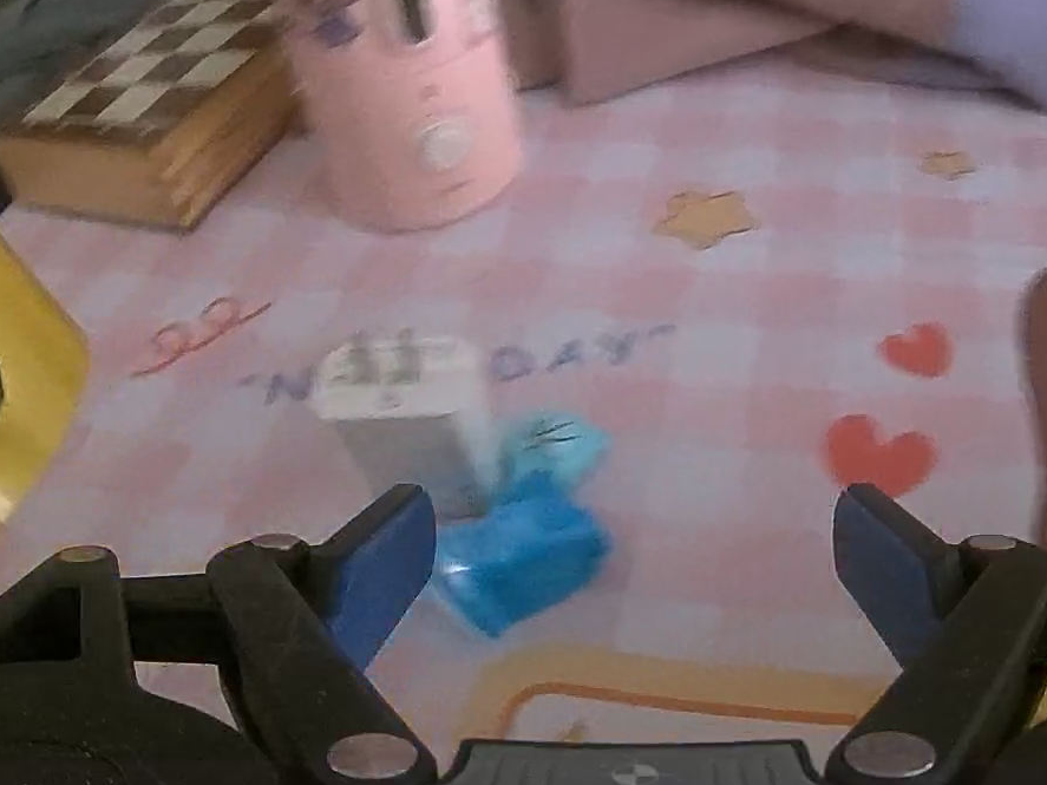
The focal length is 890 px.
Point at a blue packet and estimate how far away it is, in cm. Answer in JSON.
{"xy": [524, 544], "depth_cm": 22.1}
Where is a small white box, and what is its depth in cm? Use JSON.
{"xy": [412, 420], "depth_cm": 22.7}
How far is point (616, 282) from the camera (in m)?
0.33
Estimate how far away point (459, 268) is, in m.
0.34
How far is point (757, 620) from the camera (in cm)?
22.6
